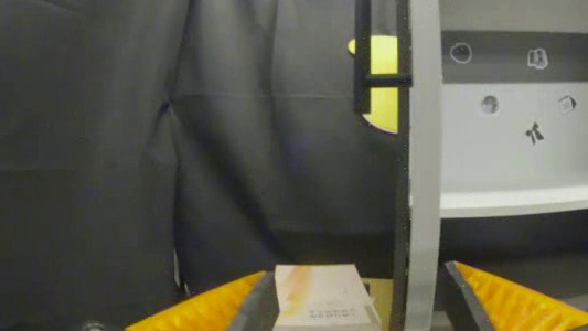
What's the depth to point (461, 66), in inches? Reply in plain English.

The camera sees point (461, 66) at a depth of 25 inches.

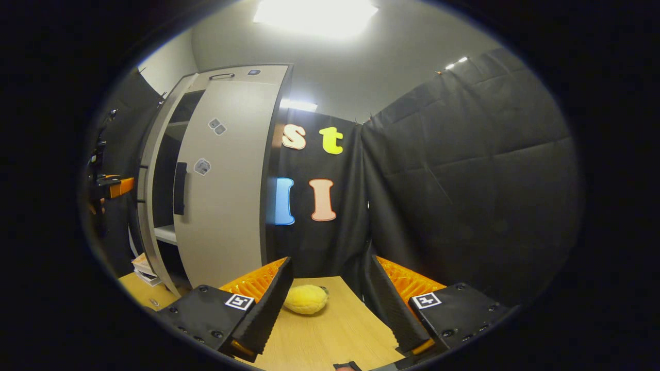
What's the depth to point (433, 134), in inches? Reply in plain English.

The camera sees point (433, 134) at a depth of 24 inches.

